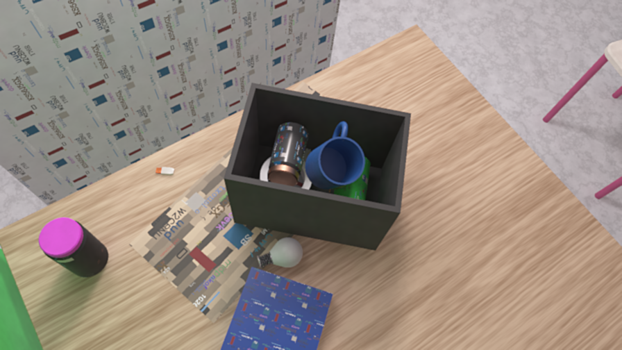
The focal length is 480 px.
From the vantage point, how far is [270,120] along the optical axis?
0.973m

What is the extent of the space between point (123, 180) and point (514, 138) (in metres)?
0.897

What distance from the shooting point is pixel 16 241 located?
95.1 cm

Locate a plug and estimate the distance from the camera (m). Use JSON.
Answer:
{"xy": [165, 171], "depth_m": 1.028}

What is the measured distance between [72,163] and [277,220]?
0.852m

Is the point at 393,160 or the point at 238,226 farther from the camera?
the point at 238,226

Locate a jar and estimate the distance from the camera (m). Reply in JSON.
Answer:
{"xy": [73, 247], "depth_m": 0.805}

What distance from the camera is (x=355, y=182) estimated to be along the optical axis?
95.7 centimetres

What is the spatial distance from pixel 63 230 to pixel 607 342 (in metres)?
1.044

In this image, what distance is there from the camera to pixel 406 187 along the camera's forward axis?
105.9 centimetres

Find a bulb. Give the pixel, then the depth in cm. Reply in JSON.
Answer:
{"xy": [282, 253], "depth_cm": 91.9}

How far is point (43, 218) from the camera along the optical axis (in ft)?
3.197

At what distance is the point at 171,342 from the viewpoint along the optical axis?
2.918 feet

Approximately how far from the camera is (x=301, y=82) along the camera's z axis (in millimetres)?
1162

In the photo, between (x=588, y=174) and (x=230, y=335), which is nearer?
(x=230, y=335)

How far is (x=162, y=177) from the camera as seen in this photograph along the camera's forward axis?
103.1cm

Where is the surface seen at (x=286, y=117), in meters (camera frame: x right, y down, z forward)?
(-0.049, -0.114, 0.952)

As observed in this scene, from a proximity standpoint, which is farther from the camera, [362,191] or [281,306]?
[362,191]

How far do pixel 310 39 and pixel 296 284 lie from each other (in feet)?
3.282

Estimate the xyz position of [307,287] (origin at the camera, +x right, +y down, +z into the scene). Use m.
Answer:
(-0.006, 0.214, 0.913)
